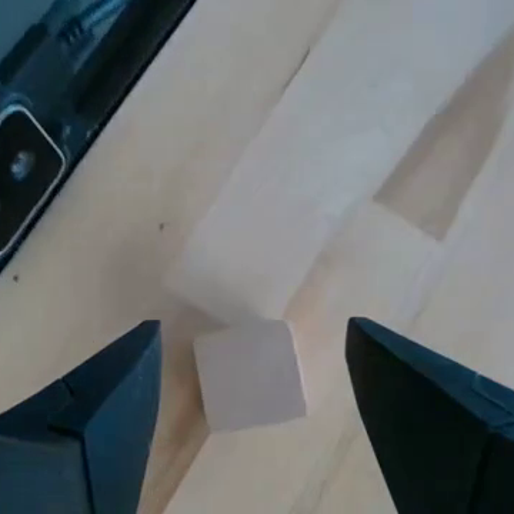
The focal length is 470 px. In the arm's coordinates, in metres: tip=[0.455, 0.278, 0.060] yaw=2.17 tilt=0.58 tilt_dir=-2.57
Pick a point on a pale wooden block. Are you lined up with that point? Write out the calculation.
Pale wooden block: at (253, 391)
Going straight down, the gripper lands at: (244, 343)
Error right in the image ≈ 0.003 m
Error up in the image ≈ -0.015 m
Image right, in the arm's axes = (cos(yaw), sin(yaw)) = (cos(2.17), sin(2.17)) = (-0.564, 0.826)
Image up, in the arm's axes = (-sin(yaw), cos(yaw)) = (-0.826, -0.564)
Move = error right × image right + error up × image up = 0.003 × (-0.564, 0.826) + (-0.015) × (-0.826, -0.564) = (0.011, 0.011) m
Target = tip + move = (0.455, 0.278) + (0.011, 0.011) = (0.466, 0.289) m
Distance to move = √(0.011² + 0.011²) = 0.016 m
Lined up (within 0.02 m)? 0.016 < 0.02, so yes
